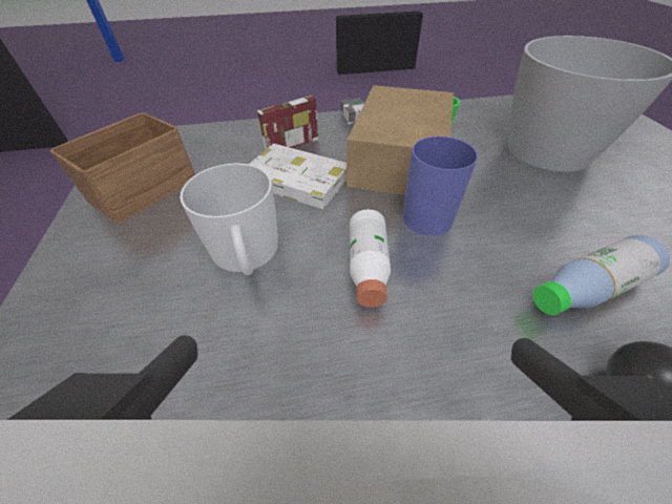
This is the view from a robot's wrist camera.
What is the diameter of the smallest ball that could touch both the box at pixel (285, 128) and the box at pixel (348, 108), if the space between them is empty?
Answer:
8 centimeters
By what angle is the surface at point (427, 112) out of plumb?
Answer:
90°
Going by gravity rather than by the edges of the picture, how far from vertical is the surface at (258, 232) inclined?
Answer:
4°
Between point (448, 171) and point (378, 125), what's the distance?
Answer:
16 centimeters
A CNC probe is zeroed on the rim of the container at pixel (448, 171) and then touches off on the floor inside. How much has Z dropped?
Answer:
10 centimeters
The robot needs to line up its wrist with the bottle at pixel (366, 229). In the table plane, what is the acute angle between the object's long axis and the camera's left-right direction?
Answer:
89°
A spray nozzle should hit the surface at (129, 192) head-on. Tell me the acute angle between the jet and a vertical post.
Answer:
90°
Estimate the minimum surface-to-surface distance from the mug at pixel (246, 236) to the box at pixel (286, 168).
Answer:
6 centimeters
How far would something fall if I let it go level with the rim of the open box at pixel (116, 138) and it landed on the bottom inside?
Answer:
8 centimeters
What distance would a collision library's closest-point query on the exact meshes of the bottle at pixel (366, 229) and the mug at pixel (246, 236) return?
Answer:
9 centimeters
